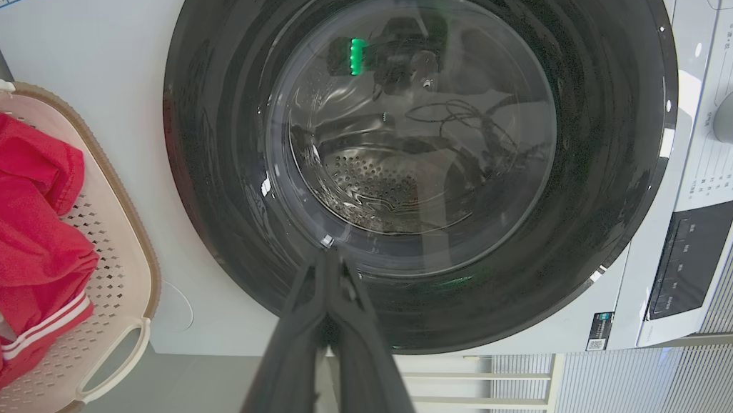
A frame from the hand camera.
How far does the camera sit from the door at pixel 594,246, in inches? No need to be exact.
13 inches
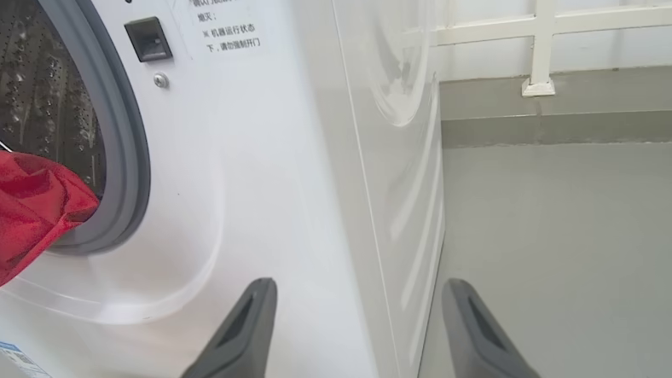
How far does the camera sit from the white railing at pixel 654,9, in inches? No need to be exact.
30 inches
